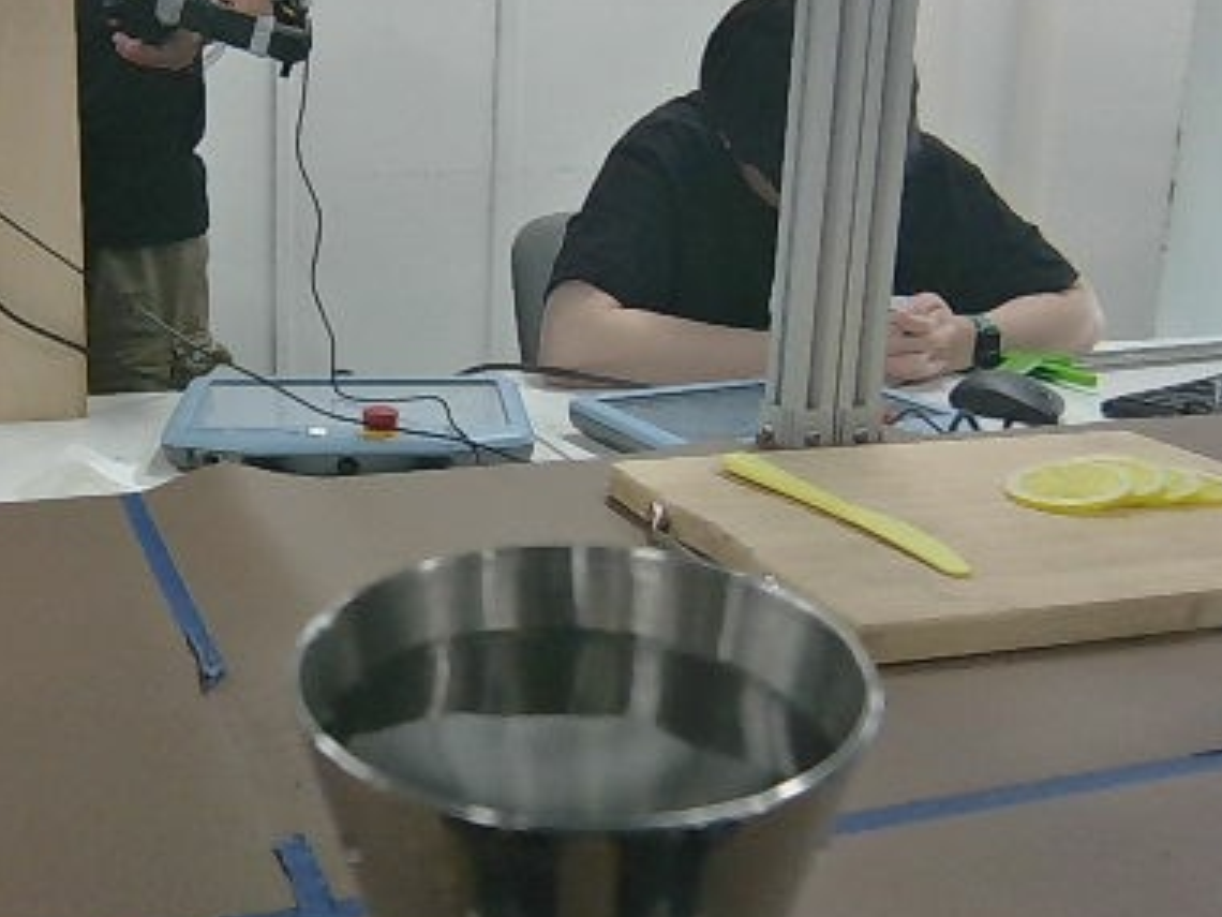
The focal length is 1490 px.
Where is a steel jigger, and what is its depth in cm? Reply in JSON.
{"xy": [590, 754], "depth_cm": 22.1}
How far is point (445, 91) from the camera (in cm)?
275.2
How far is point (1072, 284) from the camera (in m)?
1.708
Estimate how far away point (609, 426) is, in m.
1.257
